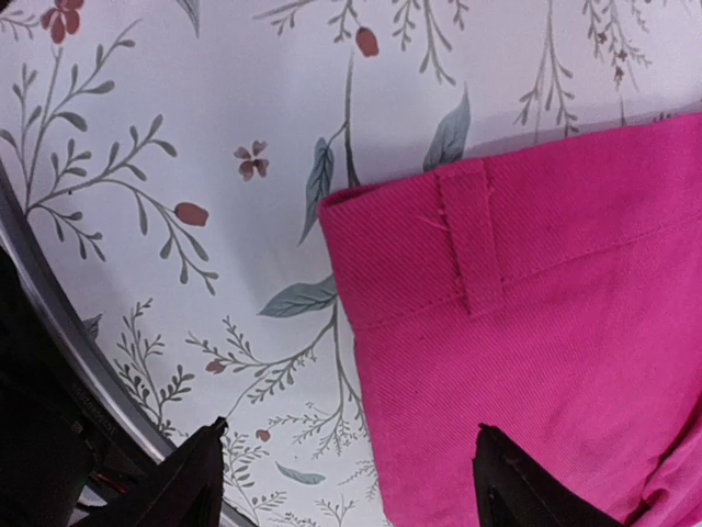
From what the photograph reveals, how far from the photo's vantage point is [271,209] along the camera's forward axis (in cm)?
10.7

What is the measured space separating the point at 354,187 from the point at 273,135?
0.088 feet

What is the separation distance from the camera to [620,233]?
103mm

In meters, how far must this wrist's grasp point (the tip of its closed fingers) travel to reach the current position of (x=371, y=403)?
0.040

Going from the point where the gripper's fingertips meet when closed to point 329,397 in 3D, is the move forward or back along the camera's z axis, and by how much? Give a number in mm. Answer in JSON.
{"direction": "forward", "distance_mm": 48}

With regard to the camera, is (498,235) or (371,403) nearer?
(498,235)

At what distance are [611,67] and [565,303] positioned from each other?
0.082 metres

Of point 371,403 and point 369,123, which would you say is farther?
point 371,403

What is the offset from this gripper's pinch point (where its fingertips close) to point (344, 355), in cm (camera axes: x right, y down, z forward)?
(-0.1, -1.7, 3.9)

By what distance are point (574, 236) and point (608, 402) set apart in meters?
0.105

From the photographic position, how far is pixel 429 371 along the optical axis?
0.129m

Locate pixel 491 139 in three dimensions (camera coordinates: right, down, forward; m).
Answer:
(0.042, -0.034, 0.099)

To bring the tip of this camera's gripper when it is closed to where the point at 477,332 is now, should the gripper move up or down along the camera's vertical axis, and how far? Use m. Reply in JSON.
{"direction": "up", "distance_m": 0.027}

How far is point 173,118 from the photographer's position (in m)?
0.093

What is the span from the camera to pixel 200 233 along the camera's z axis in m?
0.109

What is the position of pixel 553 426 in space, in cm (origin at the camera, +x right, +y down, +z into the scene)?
(9.9, 8.1, 15.0)

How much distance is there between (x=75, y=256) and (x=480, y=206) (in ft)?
0.447

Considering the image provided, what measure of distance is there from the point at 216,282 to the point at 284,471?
0.111 metres

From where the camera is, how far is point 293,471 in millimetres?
166

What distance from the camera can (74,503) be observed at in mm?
113

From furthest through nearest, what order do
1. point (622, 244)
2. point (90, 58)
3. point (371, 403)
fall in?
point (371, 403) > point (622, 244) > point (90, 58)

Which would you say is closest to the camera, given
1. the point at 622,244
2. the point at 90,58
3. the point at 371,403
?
the point at 90,58

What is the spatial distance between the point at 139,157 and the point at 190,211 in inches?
0.91

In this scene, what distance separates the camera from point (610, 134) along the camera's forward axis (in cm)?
9.1

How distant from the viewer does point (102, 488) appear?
0.552 feet

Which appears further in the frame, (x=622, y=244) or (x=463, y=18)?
(x=622, y=244)

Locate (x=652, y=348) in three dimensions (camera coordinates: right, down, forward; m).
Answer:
(0.141, 0.042, 0.130)
